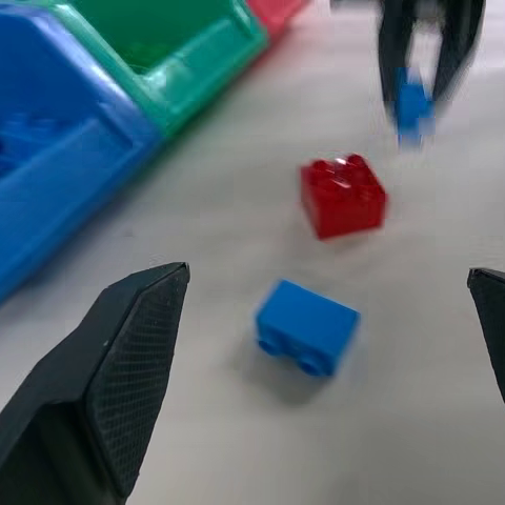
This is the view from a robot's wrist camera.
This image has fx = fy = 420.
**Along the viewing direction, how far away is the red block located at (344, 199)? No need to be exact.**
7 inches

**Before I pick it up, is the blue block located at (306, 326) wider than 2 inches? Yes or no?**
no

